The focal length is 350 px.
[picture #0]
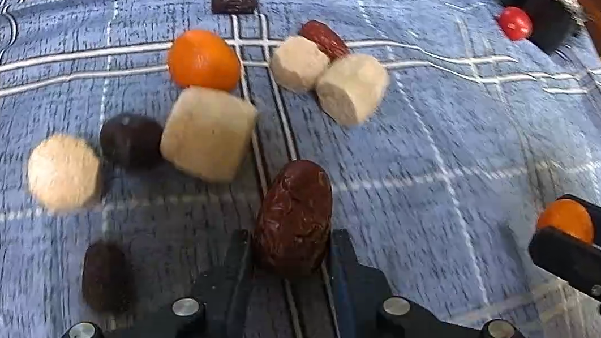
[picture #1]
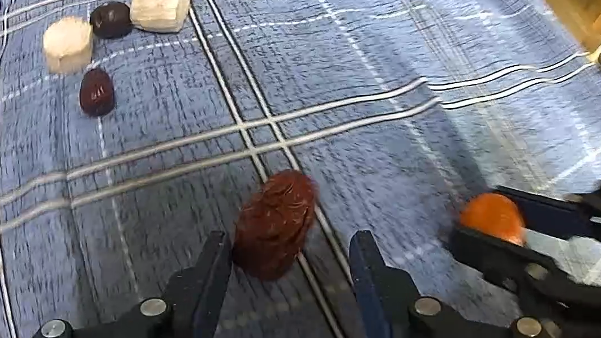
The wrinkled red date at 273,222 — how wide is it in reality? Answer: 26 mm.
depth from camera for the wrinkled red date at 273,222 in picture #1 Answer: 120 mm.
